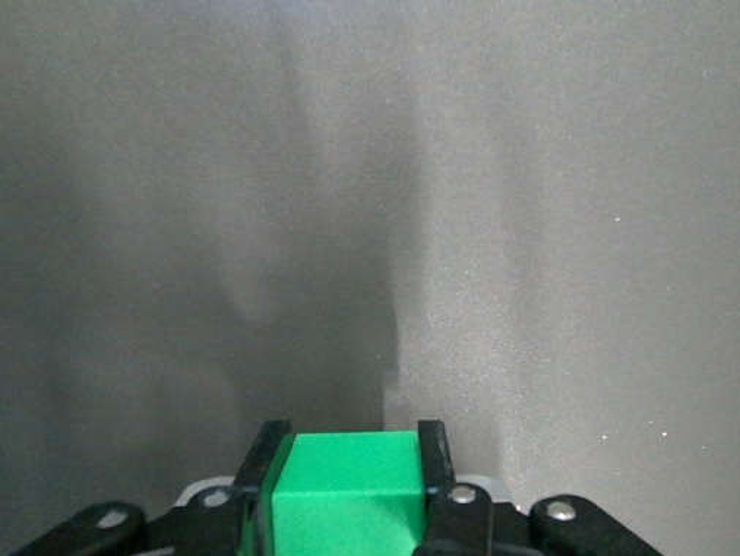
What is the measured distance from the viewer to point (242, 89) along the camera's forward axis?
159mm

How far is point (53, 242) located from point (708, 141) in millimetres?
201

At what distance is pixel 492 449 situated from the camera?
0.646 ft

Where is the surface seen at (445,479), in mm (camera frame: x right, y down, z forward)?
(17, 45, 127)

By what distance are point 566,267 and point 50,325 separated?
161 mm

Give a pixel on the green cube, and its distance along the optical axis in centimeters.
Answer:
(342,499), 12.7 centimeters

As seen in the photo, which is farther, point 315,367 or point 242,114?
point 315,367

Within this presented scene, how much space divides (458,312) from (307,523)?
8.2 centimetres

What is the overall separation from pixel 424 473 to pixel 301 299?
0.226 feet

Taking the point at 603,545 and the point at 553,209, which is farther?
the point at 553,209

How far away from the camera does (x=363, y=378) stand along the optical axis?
0.19m

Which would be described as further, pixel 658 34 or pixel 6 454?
pixel 6 454

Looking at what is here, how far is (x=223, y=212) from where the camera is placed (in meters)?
0.17

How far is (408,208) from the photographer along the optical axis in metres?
0.17

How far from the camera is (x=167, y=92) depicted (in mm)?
158

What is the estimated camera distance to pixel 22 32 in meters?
0.15

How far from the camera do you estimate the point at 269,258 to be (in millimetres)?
173

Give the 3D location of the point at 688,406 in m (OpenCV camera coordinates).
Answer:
(0.113, 0.046, 0.198)
